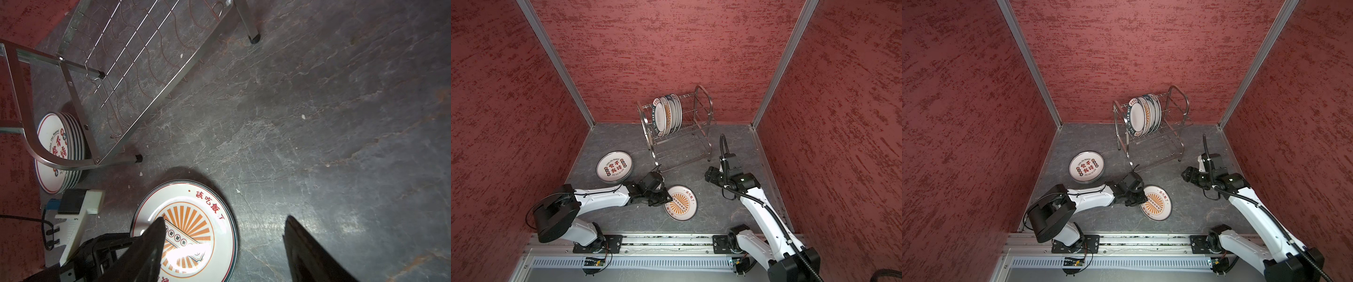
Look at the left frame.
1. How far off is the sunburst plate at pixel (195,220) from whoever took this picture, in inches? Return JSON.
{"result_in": 11.0}
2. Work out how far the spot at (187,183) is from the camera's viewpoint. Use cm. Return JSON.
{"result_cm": 27.8}
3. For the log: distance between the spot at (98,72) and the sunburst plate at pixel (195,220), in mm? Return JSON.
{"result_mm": 393}
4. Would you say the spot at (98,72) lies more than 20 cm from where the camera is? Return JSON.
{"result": true}
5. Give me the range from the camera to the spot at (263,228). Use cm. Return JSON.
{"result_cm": 23.5}
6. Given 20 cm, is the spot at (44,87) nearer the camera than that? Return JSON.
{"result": false}
